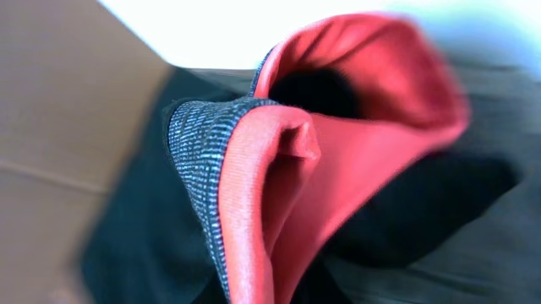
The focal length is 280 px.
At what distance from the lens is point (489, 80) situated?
7.38 inches

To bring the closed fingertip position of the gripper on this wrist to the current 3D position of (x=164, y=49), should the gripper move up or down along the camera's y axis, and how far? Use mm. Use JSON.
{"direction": "up", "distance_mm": 176}

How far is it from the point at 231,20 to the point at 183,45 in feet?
0.349

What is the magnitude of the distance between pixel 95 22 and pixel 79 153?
171 millimetres

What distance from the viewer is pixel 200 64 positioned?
0.374 metres

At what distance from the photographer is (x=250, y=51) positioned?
0.985ft

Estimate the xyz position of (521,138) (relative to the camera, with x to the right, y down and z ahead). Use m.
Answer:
(0.151, -0.009, 0.165)

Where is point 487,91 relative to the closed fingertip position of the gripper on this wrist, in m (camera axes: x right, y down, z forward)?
(0.146, -0.075, 0.089)

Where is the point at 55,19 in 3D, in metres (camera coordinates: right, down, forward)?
(-0.250, -0.153, 0.312)

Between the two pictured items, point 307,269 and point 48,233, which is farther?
point 48,233

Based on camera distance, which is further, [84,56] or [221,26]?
[84,56]

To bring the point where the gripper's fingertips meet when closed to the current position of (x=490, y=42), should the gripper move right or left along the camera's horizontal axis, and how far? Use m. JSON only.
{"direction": "right", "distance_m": 0.149}

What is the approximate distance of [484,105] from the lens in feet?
0.594

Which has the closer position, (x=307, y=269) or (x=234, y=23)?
(x=307, y=269)

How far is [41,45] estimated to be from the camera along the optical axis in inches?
12.33

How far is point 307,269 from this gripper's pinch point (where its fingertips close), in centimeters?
3.0

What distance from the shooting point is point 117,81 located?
14.71 inches

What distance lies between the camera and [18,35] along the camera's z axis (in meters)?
0.298

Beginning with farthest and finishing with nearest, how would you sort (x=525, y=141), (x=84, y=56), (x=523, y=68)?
(x=84, y=56)
(x=523, y=68)
(x=525, y=141)

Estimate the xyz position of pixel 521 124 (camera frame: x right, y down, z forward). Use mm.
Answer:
(154, -17, 168)

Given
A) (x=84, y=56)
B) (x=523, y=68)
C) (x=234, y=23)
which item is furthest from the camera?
(x=84, y=56)

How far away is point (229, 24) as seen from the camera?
0.902 feet

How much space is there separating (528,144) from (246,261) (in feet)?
0.621

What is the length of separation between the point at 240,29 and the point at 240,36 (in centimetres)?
1.0

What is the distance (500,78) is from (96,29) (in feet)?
1.376

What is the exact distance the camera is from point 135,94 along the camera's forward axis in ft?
1.284
